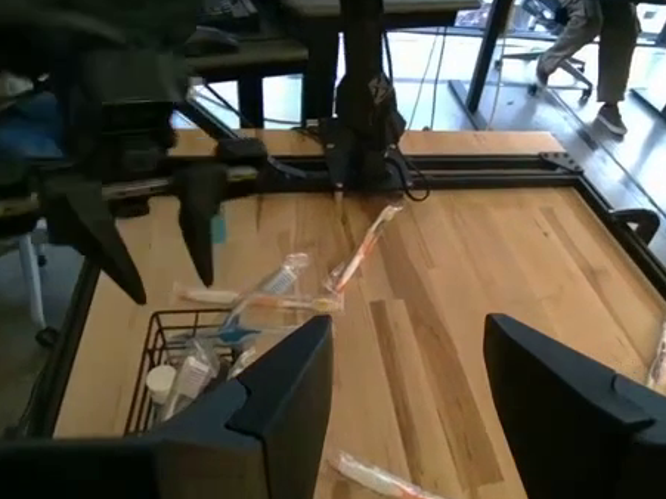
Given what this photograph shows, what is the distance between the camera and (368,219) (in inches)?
27.36

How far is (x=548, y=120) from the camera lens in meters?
2.797

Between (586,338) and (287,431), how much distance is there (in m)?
0.586

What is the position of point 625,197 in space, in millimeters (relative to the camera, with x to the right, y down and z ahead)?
(1467, -263, 2272)

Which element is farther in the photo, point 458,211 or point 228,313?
point 458,211

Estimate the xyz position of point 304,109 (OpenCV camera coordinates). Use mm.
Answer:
(-60, -310, 1069)

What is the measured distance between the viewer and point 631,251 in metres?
0.670

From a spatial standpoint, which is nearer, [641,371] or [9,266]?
[641,371]

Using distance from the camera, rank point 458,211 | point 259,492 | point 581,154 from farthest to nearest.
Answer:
point 581,154, point 458,211, point 259,492

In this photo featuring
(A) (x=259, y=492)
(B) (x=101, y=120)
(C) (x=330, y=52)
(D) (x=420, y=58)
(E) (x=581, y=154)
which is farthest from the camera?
(D) (x=420, y=58)

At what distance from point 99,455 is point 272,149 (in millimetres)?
796

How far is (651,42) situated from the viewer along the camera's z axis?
11.580 feet

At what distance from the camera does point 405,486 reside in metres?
0.418

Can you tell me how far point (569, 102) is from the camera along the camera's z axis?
3.000 meters

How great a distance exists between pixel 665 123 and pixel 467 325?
318.5 cm

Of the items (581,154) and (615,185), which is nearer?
(615,185)

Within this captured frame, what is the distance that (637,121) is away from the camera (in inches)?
113.57

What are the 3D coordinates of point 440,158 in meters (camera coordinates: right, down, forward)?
(0.186, -0.156, 0.809)

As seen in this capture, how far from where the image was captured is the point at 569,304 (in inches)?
23.37

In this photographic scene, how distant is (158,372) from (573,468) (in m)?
0.369

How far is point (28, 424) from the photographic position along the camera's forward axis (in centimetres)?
44.5

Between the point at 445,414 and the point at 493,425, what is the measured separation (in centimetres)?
5.0

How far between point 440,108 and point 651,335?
2427mm
